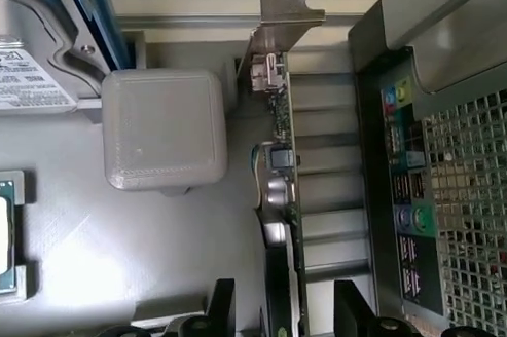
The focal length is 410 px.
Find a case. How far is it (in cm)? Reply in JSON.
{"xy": [472, 196], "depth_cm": 17.3}
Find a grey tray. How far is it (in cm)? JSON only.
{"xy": [184, 237], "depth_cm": 22.5}
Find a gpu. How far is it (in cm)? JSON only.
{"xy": [280, 320], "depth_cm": 15.4}
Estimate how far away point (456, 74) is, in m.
0.180
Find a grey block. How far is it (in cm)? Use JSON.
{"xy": [165, 130], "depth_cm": 9.3}
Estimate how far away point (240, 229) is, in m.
0.231
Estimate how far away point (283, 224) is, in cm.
15.8
